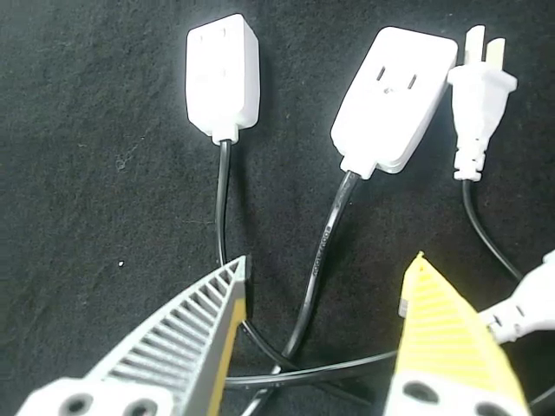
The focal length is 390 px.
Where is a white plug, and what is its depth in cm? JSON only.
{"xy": [482, 87], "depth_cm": 13.5}
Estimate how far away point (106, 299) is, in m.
0.18
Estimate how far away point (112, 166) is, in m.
0.20
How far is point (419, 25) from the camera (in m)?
0.17
